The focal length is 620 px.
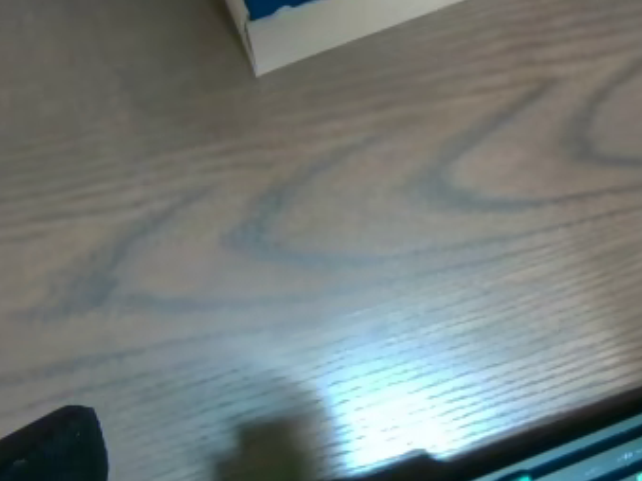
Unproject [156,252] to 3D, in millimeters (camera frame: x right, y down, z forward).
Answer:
(-92, 7, 358)

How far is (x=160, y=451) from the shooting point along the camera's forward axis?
1.182 ft

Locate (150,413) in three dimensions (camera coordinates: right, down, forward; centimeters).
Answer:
(-9.5, 9.8, 36.0)

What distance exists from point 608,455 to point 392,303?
0.157 meters

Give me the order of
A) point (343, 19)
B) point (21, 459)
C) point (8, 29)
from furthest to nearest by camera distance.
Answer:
point (8, 29) → point (343, 19) → point (21, 459)

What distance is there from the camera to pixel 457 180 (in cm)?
36.3

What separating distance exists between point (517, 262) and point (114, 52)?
0.264 meters

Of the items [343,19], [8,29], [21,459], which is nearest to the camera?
[21,459]

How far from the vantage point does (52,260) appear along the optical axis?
14.01 inches

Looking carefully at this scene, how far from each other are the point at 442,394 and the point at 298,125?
0.181m

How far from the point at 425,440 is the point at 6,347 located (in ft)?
0.795

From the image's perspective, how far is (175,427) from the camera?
0.360 meters

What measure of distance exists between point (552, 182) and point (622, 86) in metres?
0.077

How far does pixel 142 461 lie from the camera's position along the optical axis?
36.0cm

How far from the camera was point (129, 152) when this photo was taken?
35.6 cm

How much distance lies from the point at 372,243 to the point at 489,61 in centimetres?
13.1

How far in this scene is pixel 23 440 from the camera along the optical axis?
0.271 ft

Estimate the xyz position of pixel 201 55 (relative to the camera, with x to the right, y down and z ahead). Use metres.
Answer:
(-0.067, -0.106, 0.356)

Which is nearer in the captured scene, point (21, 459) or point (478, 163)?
point (21, 459)

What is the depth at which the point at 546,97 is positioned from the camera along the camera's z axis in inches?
14.32

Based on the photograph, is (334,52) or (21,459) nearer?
(21,459)

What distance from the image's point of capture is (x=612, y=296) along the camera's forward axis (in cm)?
36.8

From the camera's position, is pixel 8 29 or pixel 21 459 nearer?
pixel 21 459
